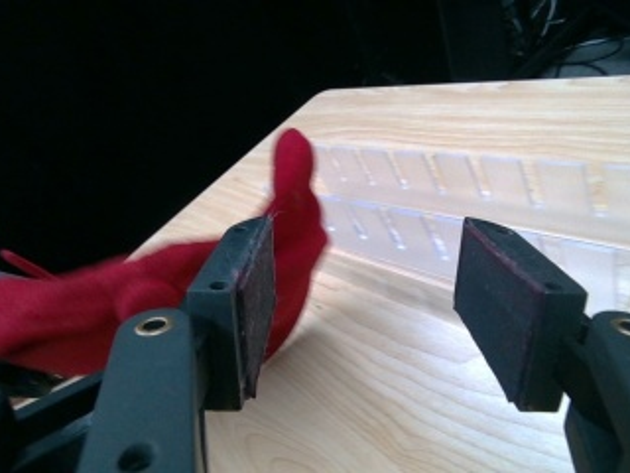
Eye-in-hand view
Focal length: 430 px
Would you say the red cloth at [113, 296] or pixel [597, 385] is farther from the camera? red cloth at [113, 296]
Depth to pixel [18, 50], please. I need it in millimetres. 729
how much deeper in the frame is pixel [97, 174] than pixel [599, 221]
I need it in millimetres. 572
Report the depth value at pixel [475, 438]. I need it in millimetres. 228
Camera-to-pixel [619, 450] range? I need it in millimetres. 59
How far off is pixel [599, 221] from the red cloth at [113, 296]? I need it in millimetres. 285
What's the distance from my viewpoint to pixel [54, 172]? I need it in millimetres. 792
